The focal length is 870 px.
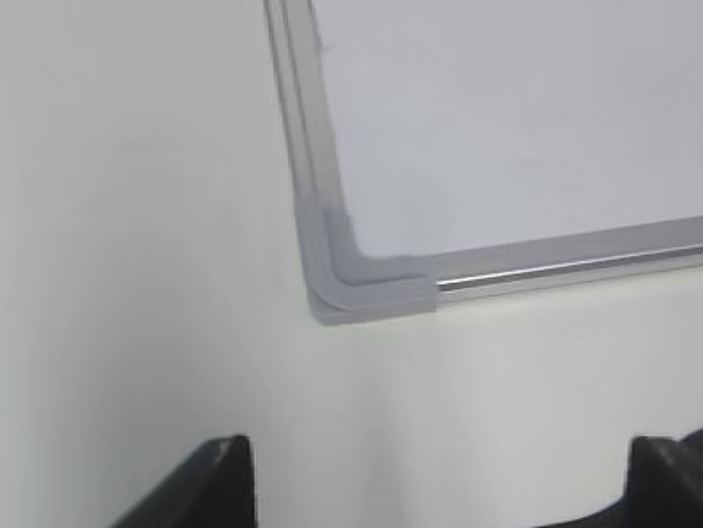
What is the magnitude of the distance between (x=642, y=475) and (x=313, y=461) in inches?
8.50

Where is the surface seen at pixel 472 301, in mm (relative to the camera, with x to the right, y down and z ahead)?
(47, 14, 333)

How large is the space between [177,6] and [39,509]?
0.210 metres

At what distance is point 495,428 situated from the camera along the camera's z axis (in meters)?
0.316

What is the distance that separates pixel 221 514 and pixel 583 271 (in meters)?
0.254

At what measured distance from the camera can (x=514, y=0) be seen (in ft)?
1.230

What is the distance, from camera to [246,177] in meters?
0.352

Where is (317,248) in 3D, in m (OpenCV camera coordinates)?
(-0.013, -0.006, 0.336)

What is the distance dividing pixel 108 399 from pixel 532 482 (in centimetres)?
15.6

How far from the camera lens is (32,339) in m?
0.331

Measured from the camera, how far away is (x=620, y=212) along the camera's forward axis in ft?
1.115

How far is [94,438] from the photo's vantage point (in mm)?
318

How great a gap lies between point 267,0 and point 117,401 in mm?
179

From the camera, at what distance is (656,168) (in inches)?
13.63

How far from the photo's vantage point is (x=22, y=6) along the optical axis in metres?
0.380

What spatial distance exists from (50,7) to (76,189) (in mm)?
86

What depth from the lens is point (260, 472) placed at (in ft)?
1.025

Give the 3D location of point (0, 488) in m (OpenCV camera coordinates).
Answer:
(-0.121, 0.078, 0.313)
